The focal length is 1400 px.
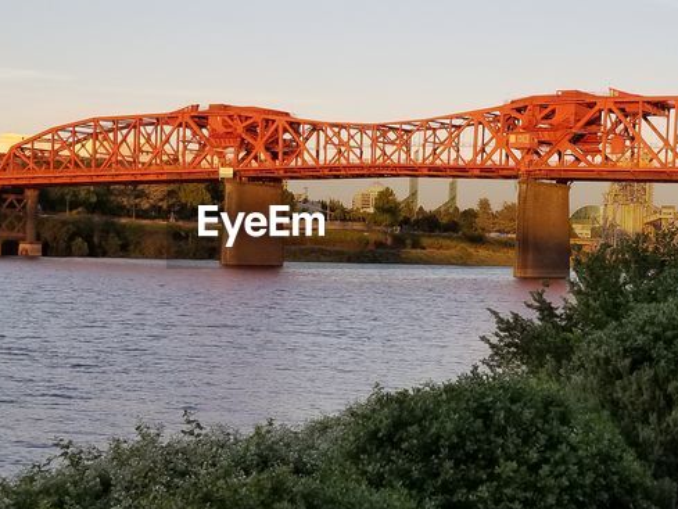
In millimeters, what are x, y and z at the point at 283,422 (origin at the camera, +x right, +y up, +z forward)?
(-863, -2643, 22288)

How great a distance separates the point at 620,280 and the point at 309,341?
30529 mm

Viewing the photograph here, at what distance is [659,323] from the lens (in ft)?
37.6

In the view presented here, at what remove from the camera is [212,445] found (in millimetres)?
8696

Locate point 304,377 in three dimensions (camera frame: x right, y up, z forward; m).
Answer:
(-0.79, -2.87, 32.80)

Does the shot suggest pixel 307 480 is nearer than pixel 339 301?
Yes

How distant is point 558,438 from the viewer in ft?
26.1

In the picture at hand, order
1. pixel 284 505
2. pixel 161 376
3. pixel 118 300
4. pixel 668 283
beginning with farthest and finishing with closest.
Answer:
pixel 118 300
pixel 161 376
pixel 668 283
pixel 284 505

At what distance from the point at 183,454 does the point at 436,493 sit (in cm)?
180

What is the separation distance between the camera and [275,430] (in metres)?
9.54

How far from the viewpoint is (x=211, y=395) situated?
92.0 feet

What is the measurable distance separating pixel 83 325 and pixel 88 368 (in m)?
18.3

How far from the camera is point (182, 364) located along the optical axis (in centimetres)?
3665

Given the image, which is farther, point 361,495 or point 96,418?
point 96,418

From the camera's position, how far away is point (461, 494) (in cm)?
740

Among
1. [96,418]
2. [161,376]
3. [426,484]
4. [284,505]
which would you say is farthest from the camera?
[161,376]

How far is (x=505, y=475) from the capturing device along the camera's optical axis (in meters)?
7.51

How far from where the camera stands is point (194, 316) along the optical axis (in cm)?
6094

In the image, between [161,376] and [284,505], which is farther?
[161,376]

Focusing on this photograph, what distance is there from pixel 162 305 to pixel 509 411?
63480 millimetres

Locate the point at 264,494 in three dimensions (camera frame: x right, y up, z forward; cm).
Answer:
(-34, -109, 644)

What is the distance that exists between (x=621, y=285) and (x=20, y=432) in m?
10.7

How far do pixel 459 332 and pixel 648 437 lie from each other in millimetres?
42923
